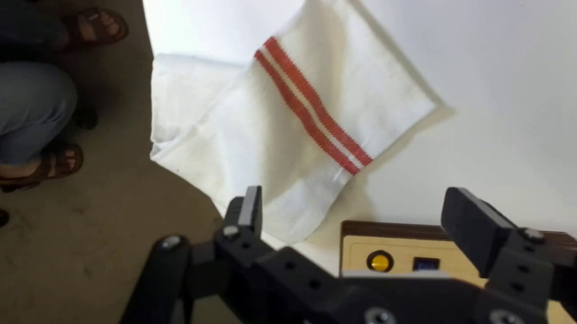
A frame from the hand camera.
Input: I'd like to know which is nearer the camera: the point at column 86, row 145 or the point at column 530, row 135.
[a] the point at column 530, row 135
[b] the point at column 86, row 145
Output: a
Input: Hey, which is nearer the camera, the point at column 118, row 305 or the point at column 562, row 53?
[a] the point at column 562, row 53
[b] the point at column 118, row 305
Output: a
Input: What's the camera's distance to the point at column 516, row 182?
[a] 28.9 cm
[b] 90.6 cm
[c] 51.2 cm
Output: a
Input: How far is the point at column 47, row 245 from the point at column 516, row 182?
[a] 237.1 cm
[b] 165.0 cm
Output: b
